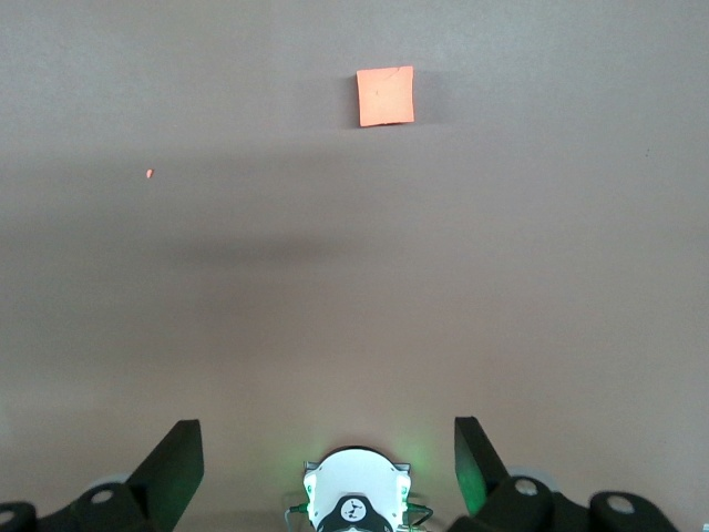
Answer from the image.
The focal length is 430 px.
- More than 40 mm wide: is that true of the orange block at pixel column 384, row 88?
= yes
